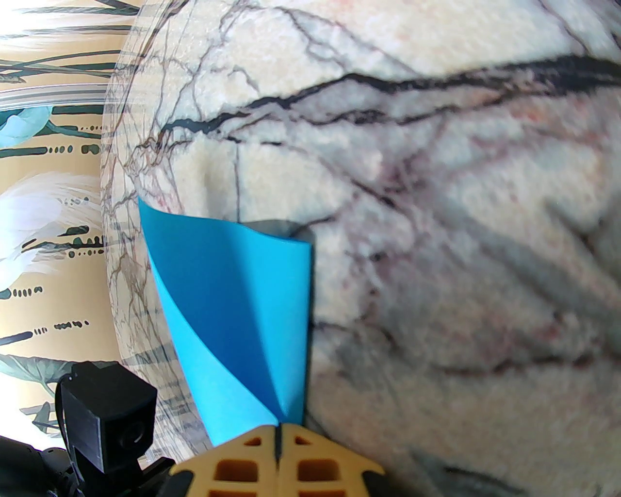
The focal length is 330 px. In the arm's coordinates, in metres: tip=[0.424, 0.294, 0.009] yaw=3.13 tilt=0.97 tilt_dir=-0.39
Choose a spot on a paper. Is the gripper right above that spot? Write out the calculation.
Paper: at (234, 287)
Where the gripper would land: (289, 413)
Gap right in the image ≈ -0.022 m
Gap up in the image ≈ 0.036 m
Image right, in the arm's axes = (cos(yaw), sin(yaw)) = (cos(3.13), sin(3.13)) = (-1.000, 0.012)
Image up, in the arm's axes = (-sin(yaw), cos(yaw)) = (-0.012, -1.000)
Move = gap right · image right + gap up · image up = -0.022 · (-1.000, 0.012) + 0.036 · (-0.012, -1.000) = (0.022, -0.036) m
Target = tip + move = (0.424, 0.294) + (0.022, -0.036) = (0.446, 0.258) m
Distance to move = √(0.022² + (-0.036)²) = 0.042 m
Lined up (within 0.02 m)? 0.042 ≥ 0.02, so no
